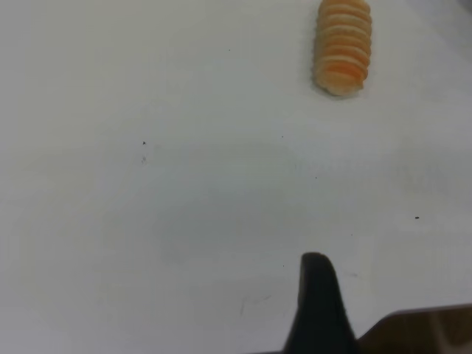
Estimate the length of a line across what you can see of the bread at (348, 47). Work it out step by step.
True size: about 6.2 cm
Opposite edges: (315, 45), (369, 49)
Size in the image = sqrt((369 - 315)^2 + (49 - 45)^2) = 54 px
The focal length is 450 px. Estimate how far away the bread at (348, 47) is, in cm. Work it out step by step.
Distance = focal length * true size / size in the image = 450 * 6.2 / 54 = 51.7 cm
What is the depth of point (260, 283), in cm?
42.6
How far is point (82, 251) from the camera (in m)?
0.445
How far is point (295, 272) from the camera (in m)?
0.430
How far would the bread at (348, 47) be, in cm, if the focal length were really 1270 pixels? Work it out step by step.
Distance = focal length * true size / size in the image = 1270 * 6.2 / 54 = 145.8 cm
